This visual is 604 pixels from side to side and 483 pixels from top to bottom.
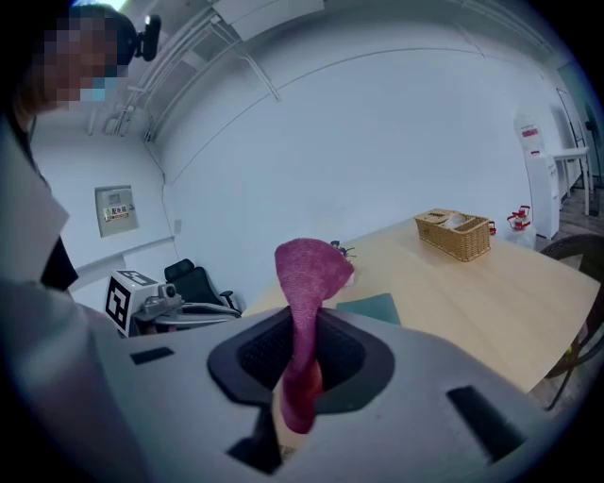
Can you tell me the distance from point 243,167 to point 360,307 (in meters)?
1.35

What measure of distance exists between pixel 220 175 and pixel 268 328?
1562mm

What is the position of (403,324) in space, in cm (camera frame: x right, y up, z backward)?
(20.9, -18.4, -23.2)

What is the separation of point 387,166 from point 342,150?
0.35 metres

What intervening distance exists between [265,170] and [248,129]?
45.0cm

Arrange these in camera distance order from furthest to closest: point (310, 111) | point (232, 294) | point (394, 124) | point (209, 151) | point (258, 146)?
point (232, 294) > point (209, 151) > point (258, 146) > point (310, 111) > point (394, 124)

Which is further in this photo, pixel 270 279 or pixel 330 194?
pixel 270 279

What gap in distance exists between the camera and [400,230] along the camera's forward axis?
75.3cm

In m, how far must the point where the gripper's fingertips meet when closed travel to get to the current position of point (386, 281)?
0.40

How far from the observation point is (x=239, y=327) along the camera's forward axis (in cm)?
6.6

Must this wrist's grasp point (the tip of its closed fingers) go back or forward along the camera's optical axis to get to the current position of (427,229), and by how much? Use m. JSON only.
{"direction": "forward", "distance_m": 0.336}

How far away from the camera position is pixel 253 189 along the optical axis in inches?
46.14

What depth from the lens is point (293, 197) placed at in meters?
1.10

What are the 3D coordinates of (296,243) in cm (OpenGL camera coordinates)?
(-0.6, -0.6, -11.7)

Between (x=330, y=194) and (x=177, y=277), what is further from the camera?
(x=177, y=277)

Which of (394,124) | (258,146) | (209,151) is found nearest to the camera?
(394,124)

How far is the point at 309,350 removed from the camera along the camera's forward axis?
8.6 cm

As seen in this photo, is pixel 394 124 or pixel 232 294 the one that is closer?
pixel 394 124

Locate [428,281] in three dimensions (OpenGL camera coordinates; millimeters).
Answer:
(338, -122, -300)

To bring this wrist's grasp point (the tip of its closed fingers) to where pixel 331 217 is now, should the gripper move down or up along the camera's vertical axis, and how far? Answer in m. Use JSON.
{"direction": "up", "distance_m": 0.199}

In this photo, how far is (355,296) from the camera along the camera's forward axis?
0.40 metres

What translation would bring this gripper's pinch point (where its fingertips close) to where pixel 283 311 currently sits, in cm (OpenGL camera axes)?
(-0.7, 0.0, 1.4)

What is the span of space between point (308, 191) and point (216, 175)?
0.97m

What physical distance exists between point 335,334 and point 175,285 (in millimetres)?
1887

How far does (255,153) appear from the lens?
1096 mm

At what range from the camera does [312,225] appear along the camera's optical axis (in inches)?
43.79

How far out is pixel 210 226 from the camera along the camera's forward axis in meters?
1.39
